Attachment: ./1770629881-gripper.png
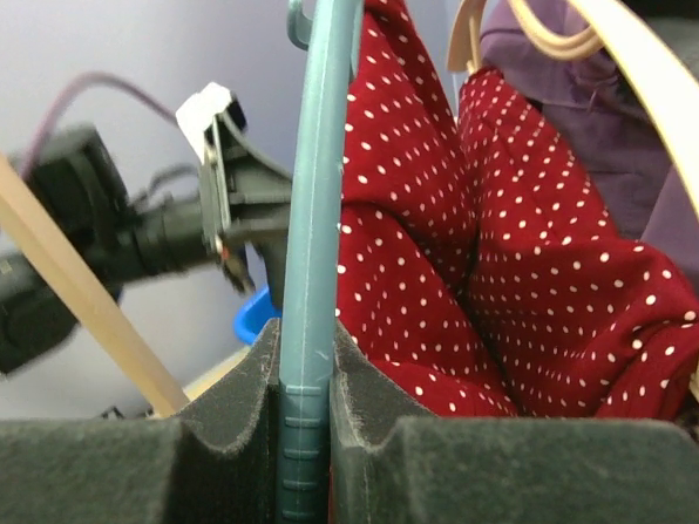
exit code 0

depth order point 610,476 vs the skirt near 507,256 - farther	The skirt near 507,256.
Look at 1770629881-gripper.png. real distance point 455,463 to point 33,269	0.372 metres.
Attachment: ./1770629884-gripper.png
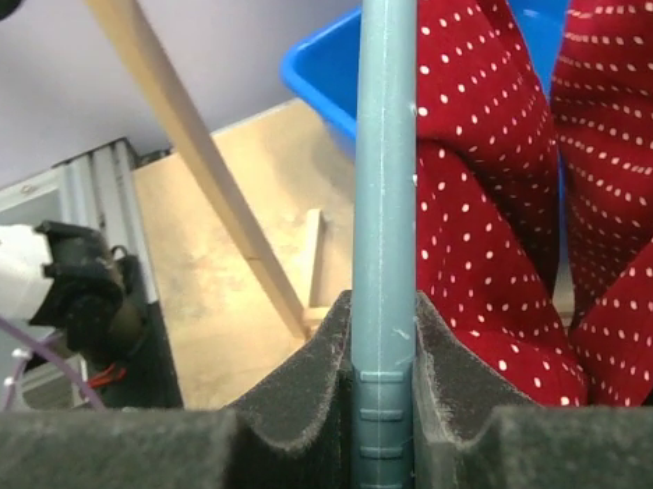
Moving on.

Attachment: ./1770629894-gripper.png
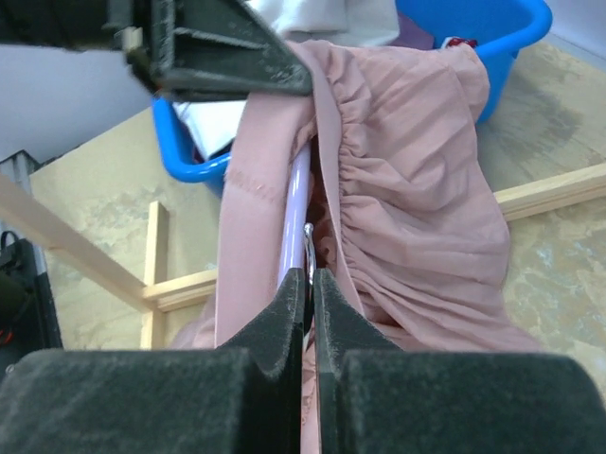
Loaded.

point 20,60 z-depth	0.582 metres.
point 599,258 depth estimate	0.366 metres.
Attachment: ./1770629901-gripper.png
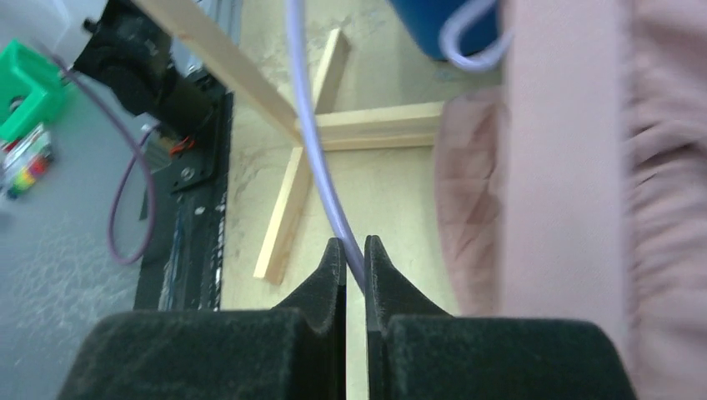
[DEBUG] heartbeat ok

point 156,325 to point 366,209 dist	0.272 metres.
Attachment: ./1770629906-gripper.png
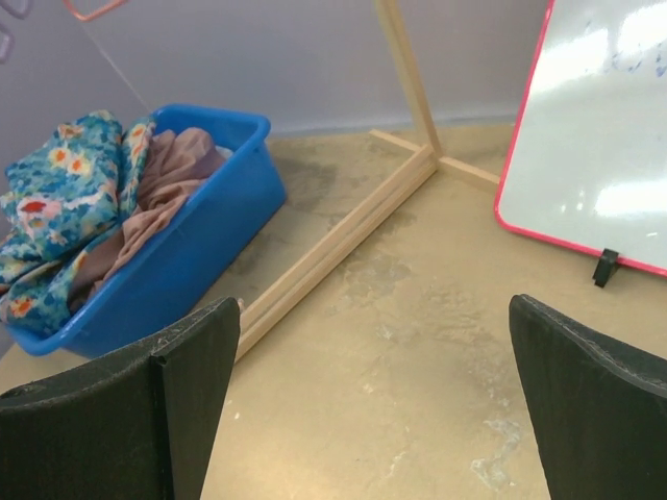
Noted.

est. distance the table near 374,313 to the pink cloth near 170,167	0.342 metres.
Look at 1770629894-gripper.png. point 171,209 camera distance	0.523 metres.
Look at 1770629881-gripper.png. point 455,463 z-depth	0.033 metres.
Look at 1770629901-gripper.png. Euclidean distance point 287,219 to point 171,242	0.157 metres.
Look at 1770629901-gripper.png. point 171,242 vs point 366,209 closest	Point 366,209.
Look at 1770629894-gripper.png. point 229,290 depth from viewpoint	0.230 metres.
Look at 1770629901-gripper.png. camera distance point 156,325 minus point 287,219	-0.284 metres.
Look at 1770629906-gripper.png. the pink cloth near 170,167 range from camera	0.629 metres.
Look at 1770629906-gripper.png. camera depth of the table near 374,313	0.506 metres.
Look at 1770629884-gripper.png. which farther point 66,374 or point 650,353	Point 66,374.
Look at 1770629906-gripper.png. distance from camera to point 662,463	0.064 metres.
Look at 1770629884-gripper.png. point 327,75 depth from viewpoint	0.670 metres.
